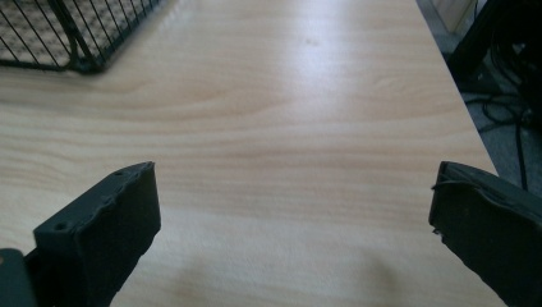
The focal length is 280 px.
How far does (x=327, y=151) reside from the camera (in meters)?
0.148

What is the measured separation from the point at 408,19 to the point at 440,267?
0.213m

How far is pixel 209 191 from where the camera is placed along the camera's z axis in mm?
132

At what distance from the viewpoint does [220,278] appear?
0.356 feet

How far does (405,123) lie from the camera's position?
0.530 ft

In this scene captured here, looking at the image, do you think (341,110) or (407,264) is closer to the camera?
(407,264)

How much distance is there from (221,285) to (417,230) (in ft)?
0.283

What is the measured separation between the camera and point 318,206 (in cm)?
12.8

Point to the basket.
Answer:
[63, 32]

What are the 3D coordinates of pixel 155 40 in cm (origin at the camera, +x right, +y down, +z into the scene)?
(-8.9, -8.7, 21.3)

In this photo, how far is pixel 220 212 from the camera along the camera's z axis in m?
0.126

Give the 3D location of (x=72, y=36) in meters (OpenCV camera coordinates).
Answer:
(-0.122, -0.072, 0.169)

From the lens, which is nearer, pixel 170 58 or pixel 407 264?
pixel 407 264

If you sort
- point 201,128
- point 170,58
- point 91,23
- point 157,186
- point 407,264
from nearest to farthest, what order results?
point 407,264
point 157,186
point 201,128
point 170,58
point 91,23

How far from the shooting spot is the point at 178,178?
0.449 ft

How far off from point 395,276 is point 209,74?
0.157 meters

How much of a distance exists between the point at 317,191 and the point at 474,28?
1.437 meters

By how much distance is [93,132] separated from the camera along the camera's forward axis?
15.5cm
